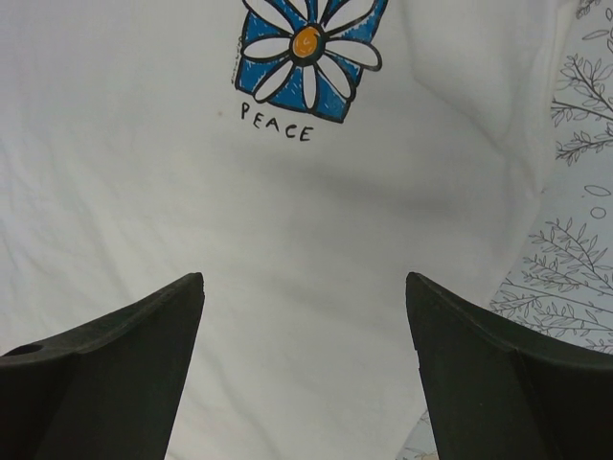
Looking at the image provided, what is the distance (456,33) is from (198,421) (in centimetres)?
34.9

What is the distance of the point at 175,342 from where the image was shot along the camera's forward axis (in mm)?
119

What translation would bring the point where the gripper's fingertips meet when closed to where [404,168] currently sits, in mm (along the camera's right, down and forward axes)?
(56, -56, 59)

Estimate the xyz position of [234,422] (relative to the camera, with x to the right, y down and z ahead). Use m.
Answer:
(-0.062, 0.160, 0.318)

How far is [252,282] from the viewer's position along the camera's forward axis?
0.268 metres

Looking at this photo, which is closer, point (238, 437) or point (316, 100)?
point (316, 100)

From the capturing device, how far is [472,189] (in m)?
0.199

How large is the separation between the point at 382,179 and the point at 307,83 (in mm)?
69

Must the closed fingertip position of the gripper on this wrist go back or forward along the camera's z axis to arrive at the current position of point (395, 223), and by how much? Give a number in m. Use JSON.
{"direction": "forward", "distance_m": 0.070}

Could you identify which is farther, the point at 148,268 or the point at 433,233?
the point at 148,268

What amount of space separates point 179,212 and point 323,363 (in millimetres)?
150

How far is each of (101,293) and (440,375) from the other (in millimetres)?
310

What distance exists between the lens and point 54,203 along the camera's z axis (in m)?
0.315

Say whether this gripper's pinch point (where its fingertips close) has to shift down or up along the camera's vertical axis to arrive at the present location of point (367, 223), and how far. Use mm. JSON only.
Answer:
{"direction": "up", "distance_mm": 25}

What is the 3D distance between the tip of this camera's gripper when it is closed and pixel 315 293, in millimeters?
106

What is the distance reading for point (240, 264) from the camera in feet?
0.875

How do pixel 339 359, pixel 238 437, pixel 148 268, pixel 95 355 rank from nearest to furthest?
1. pixel 95 355
2. pixel 339 359
3. pixel 148 268
4. pixel 238 437

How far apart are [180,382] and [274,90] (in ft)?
0.546

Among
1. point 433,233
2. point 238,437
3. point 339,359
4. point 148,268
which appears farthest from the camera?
point 238,437

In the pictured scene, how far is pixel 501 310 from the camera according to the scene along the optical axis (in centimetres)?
21.5

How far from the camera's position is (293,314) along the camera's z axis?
264 millimetres

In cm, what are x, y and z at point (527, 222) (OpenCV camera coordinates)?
(11.5, -0.6, 19.4)

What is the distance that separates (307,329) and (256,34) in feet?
0.623

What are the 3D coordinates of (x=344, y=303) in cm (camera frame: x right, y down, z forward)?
(2.5, 4.5, 24.7)

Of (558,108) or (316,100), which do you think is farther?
(316,100)

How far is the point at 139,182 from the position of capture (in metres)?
0.276

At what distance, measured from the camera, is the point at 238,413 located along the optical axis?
0.312 meters
